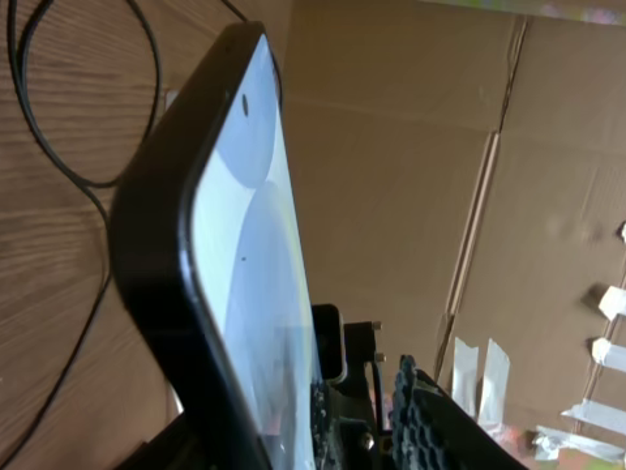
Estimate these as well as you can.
**Taking depth into account, what's the distance between point (x=491, y=257) and point (x=21, y=368)? Tell me briefly.**
Around 0.775 m, point to point.

**Tell me how far into the scene point (x=155, y=397) sits, measured from the camera. Tell me briefly.**
Approximately 0.622 m.

**Estimate the distance between the camera and point (x=273, y=35). Tell me briefly.**
Roughly 0.782 m from the viewpoint.

**Looking at this photo, what's the depth of point (x=509, y=402)? Answer in a sentence.**
Its depth is about 0.889 m.

**distance camera point (x=491, y=257)
Tell me briefly.**
0.844 m, roughly.

**Which one is more in the foreground, point (x=21, y=368) or point (x=330, y=256)? Answer in a sentence.**
Point (x=21, y=368) sits closer.

